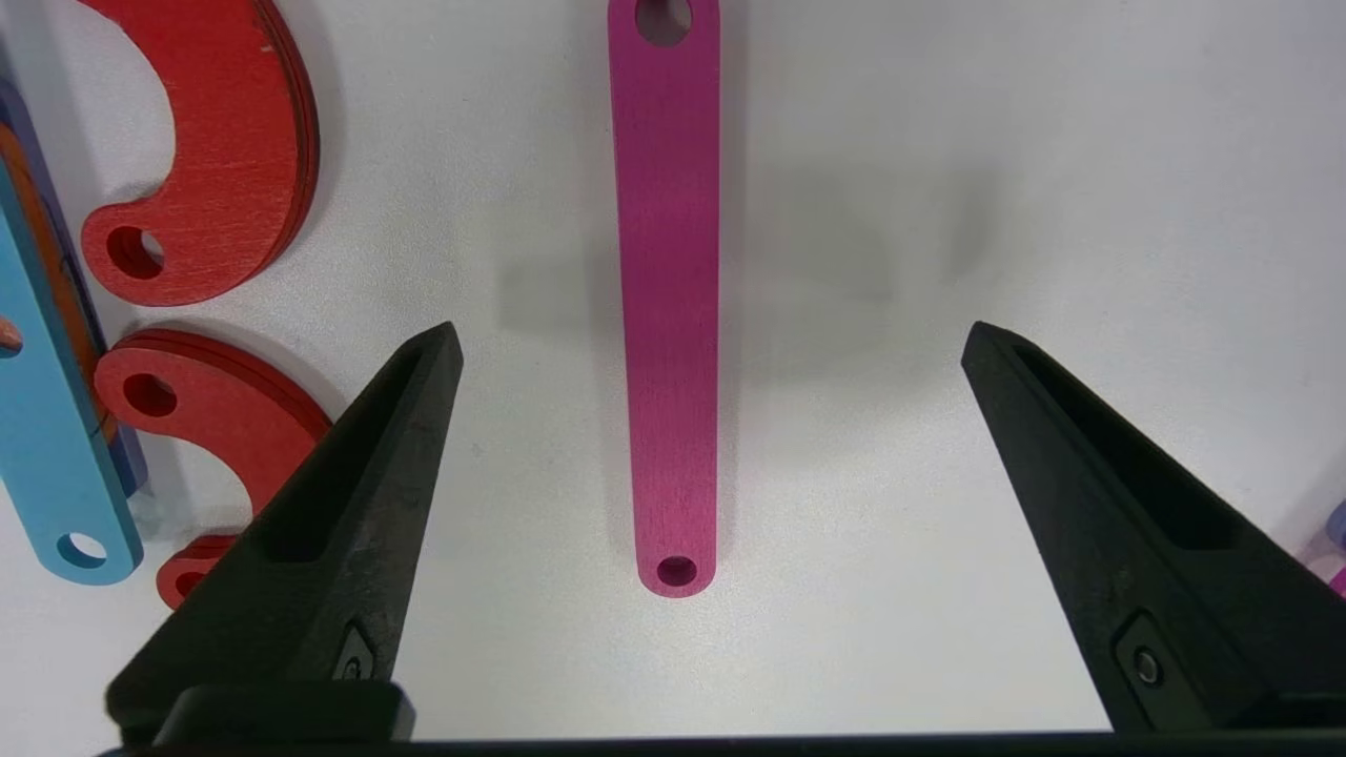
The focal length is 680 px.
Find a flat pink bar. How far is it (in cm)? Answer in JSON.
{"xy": [668, 305], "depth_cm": 12.9}
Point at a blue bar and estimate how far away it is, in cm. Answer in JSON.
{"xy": [53, 420], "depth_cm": 13.2}
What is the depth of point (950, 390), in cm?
14.4
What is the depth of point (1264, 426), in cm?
14.8
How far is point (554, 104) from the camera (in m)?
0.119
